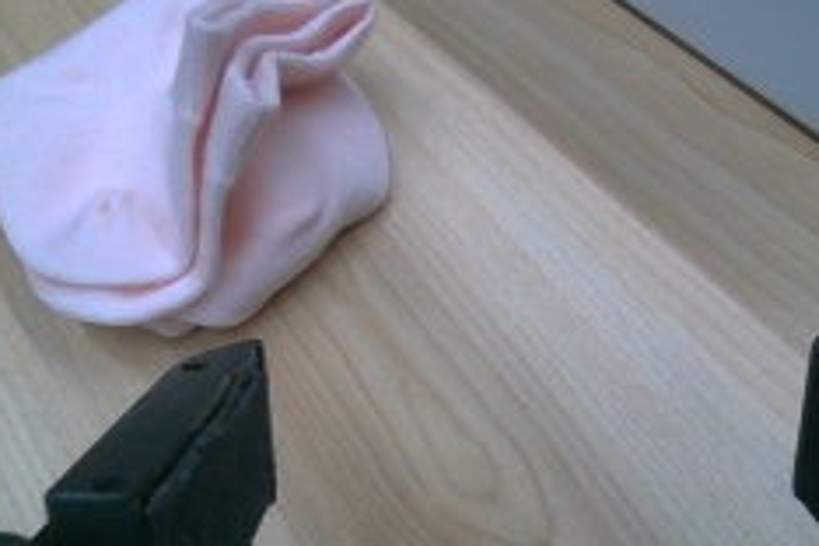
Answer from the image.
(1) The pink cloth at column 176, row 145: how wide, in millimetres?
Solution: About 78 mm.
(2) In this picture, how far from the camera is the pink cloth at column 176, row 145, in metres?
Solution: About 0.143 m.
